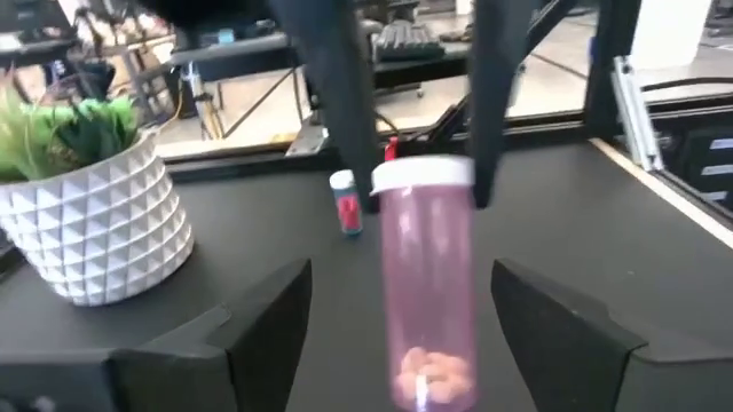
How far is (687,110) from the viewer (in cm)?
49.9

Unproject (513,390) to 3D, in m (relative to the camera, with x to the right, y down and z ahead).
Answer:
(0.088, 0.111, 0.225)

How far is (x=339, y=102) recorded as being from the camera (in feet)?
0.340

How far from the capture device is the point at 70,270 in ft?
1.017

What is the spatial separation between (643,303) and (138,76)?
4507 mm

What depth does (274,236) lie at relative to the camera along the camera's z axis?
1.312 ft

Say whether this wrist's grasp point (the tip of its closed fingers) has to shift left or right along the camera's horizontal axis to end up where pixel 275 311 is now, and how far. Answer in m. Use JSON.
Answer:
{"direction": "left", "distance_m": 0.029}

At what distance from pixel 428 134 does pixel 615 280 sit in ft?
1.000

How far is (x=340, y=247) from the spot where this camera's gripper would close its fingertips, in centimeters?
26.4

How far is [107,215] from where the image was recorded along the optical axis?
30.2 cm

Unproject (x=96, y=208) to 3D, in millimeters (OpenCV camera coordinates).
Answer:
(-220, 0, 296)

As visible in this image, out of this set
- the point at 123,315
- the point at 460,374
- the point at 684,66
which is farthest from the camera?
the point at 684,66

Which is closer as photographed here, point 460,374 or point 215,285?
point 460,374

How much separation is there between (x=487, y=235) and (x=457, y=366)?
275mm

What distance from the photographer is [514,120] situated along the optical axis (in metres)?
0.543

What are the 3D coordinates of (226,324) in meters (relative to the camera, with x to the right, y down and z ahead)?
(-0.026, 0.021, 0.066)

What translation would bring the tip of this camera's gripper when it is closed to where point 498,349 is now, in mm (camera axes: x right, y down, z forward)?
(77, 76, 141)

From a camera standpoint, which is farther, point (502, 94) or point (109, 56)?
point (109, 56)

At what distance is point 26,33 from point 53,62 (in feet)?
0.822

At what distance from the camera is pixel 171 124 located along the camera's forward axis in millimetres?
3870

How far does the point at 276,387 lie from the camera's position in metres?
0.079

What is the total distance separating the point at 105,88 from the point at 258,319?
4561 millimetres

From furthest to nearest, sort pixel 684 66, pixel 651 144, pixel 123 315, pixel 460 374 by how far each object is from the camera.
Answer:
pixel 684 66 > pixel 651 144 > pixel 123 315 > pixel 460 374

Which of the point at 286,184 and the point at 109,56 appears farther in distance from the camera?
the point at 109,56

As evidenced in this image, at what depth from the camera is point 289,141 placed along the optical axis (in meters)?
0.598

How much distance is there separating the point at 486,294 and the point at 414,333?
0.700ft

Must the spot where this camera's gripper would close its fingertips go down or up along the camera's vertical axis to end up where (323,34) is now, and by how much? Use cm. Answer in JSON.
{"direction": "up", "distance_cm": 6.6}
